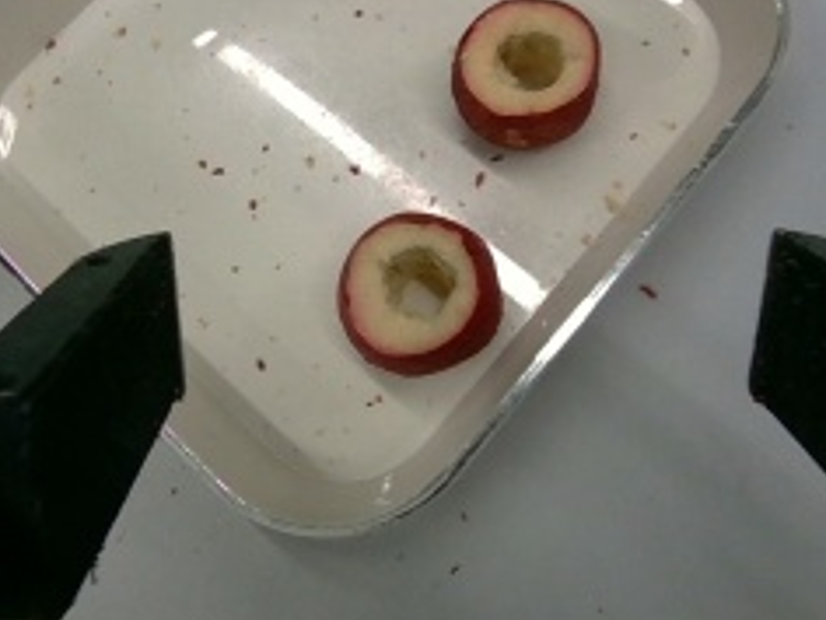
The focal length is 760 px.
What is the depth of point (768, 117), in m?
0.162
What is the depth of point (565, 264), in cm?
15.5
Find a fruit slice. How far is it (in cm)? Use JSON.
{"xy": [418, 285], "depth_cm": 14.7}
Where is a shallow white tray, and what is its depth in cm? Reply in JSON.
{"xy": [183, 82], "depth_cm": 18.0}
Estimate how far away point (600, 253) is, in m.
0.151
